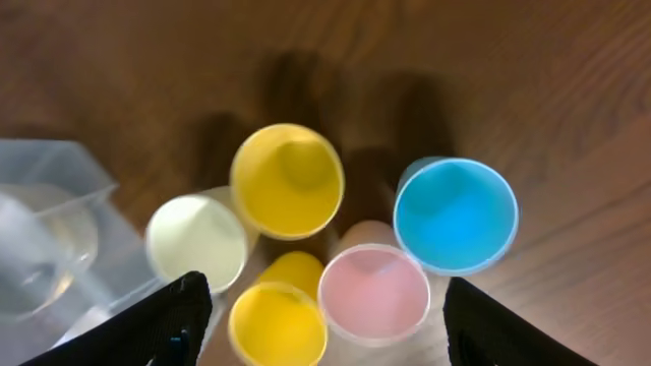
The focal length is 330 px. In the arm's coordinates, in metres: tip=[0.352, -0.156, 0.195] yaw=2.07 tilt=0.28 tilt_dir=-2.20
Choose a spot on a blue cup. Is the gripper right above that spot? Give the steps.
Blue cup: pixel (455, 208)
Where the gripper would land: (352, 180)
Error right in the picture ≈ 0.088 m
Error up in the picture ≈ -0.020 m
Picture right, in the arm's axes = (cos(yaw), sin(yaw)) = (cos(2.07), sin(2.07)) = (-0.479, 0.878)
Picture up, in the arm's axes = (-sin(yaw), cos(yaw)) = (-0.878, -0.479)
Move = error right · picture right + error up · picture up = 0.088 · (-0.479, 0.878) + (-0.020) · (-0.878, -0.479) = (-0.025, 0.087) m
Goal = tip + move = (0.352, -0.156) + (-0.025, 0.087) = (0.327, -0.069) m
Distance to move = √((-0.025)² + 0.087²) = 0.091 m
Lined up (within 0.02 m)? 0.091 ≥ 0.02, so no
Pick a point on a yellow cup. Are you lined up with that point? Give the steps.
Yellow cup: pixel (277, 321)
Where the gripper would land: (352, 180)
Error right in the picture ≈ -0.061 m
Error up in the picture ≈ -0.120 m
Picture right, in the arm's axes = (cos(yaw), sin(yaw)) = (cos(2.07), sin(2.07)) = (-0.479, 0.878)
Picture up, in the arm's axes = (-sin(yaw), cos(yaw)) = (-0.878, -0.479)
Move = error right · picture right + error up · picture up = -0.061 · (-0.479, 0.878) + (-0.120) · (-0.878, -0.479) = (0.135, 0.004) m
Goal = tip + move = (0.352, -0.156) + (0.135, 0.004) = (0.487, -0.152) m
Distance to move = √(0.135² + 0.004²) = 0.135 m
Lined up (within 0.02 m)? 0.135 ≥ 0.02, so no
